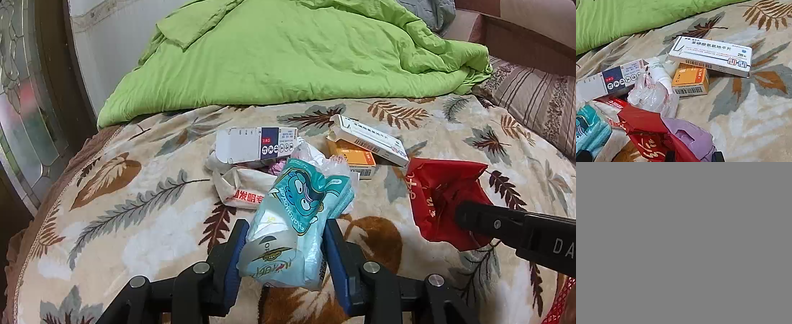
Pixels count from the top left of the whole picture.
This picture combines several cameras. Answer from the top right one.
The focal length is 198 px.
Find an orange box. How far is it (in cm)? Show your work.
Position in the image: (691, 81)
Edge pixels: (673, 80), (708, 80)
Apparent size = 708 − 673 = 35 px
Real size ≈ 4.9 cm
Depth = focal length × real size ÷ apparent size = 198 × 4.9 ÷ 35 = 27.7 cm
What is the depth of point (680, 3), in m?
0.454
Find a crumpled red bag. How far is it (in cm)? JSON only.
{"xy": [676, 144], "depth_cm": 11.1}
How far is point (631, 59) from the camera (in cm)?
42.7
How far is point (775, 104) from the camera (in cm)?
20.6
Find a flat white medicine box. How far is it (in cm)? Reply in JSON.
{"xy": [714, 55], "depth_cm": 26.0}
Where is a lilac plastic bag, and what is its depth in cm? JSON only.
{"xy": [692, 137], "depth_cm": 12.1}
